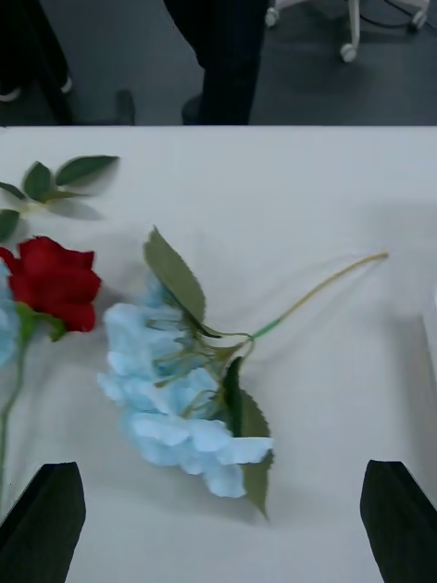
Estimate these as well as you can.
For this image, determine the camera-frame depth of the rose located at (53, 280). 284 millimeters
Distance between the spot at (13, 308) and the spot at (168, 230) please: 164 millimeters
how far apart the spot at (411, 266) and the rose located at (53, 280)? 328 millimeters
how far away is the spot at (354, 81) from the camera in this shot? 1505 millimeters
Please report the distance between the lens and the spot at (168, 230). 379 millimeters
